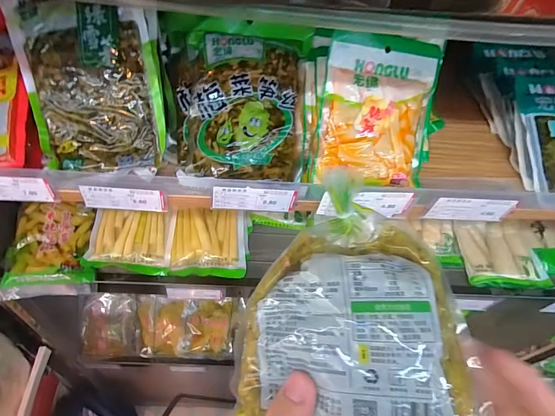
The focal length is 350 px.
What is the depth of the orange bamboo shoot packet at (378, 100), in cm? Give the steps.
Endpoints: (386, 35), (371, 184)
Physical span ≈ 17.1 cm
Span in pixels = √((386 - 371)² + (184 - 35)²) = 150 px
Depth = focal length · physical span / span in pixels = 350 · 17.1 / 150 = 39.9 cm
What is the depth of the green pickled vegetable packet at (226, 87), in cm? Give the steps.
Endpoints: (235, 20), (235, 180)
Physical span ≈ 18.9 cm
Span in pixels = 180 - 20 = 160 px
Depth = focal length · physical span / span in pixels = 350 · 18.9 / 160 = 41.3 cm
